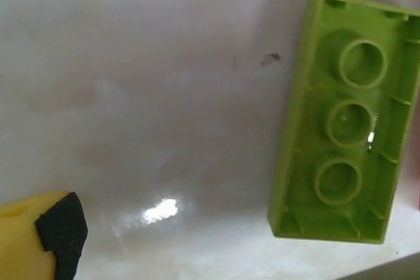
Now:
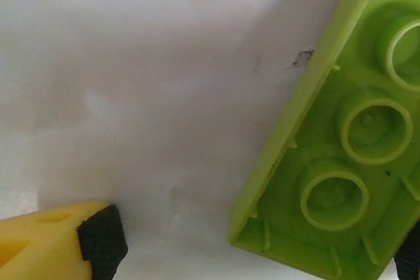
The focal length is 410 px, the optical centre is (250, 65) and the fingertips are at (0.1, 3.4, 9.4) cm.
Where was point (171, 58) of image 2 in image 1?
[171, 56]
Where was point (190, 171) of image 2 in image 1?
[178, 149]
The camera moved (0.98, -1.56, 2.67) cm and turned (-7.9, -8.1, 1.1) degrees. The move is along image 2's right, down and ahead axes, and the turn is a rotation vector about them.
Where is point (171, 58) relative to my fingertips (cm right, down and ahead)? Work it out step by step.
Match in image 1: (171, 56)
Lens distortion: small
Corrected for the turn = (171, 56) rotated by (7.9, 8.1, -1.1) degrees = (229, 0)
Disparity in x = 229 - 171 = 58 px
Pixels from centre = 229 - 250 = -21 px
Depth = (focal length * move right - pixels from centre * move ahead) / disparity = (410 * 0.98 - (-21) * 2.67) / 58 = (401.8 - (-56.07)) / 58 = 457.87 / 58 = 7.9 cm
Right of the camera = (x - centre x) * depth / focal length = (171 - 250) * 7.9 / 410 = -1.5 cm
Down from the camera = (y - centre y) * depth / focal length = (58 - 65) * 7.9 / 410 = -0.1 cm
Offset = (right, down, depth) - fingertips = (-1.5, -0.1, 7.9) - (0.1, 3.4, 9.4) = (-1.6, -3.5, -1.5) cm
If I closed now, would that point be between the fingertips? no
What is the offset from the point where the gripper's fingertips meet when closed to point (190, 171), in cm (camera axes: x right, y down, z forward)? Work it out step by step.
Match in image 1: (178, 149)
Lens distortion: small
Corrected for the turn = (178, 149) rotated by (7.9, 8.1, -1.1) degrees = (239, 91)
Disparity in y = 91 - 171 = -80 px
Pixels from centre = 91 - 65 = 26 px
Depth = (focal length * move down - pixels from centre * move ahead) / disparity = (410 * (-1.56) - 26 * 2.67) / (-80) = (-639.6 - 69.42) / (-80) = -709.02 / (-80) = 8.9 cm
Right of the camera = (x - centre x) * depth / focal length = (190 - 250) * 8.9 / 410 = -1.3 cm
Down from the camera = (y - centre y) * depth / focal length = (171 - 65) * 8.9 / 410 = 2.3 cm
Offset = (right, down, depth) - fingertips = (-1.3, 2.3, 8.9) - (0.1, 3.4, 9.4) = (-1.4, -1.1, -0.5) cm
If I closed now, would that point be between the fingertips? maybe
